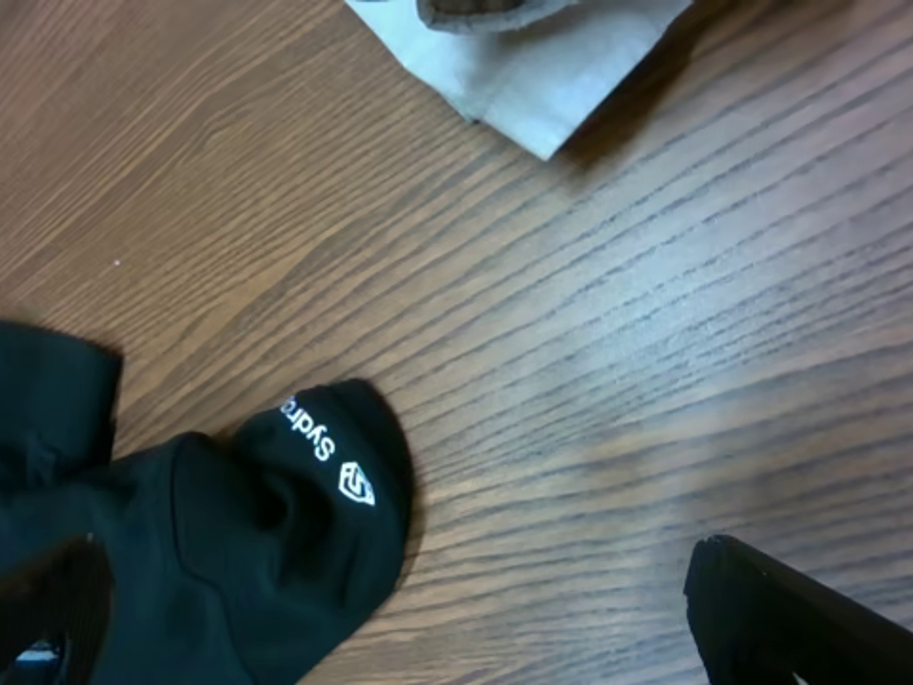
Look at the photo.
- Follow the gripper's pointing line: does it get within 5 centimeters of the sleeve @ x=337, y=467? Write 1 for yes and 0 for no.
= 0
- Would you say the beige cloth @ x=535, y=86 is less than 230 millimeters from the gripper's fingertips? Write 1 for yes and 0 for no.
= 1
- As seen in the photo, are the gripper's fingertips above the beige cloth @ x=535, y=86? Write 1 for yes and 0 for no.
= 0
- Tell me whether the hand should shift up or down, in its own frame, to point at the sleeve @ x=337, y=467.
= down
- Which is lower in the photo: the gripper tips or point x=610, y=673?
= point x=610, y=673
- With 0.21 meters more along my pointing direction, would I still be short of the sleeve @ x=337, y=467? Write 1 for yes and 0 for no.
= 0
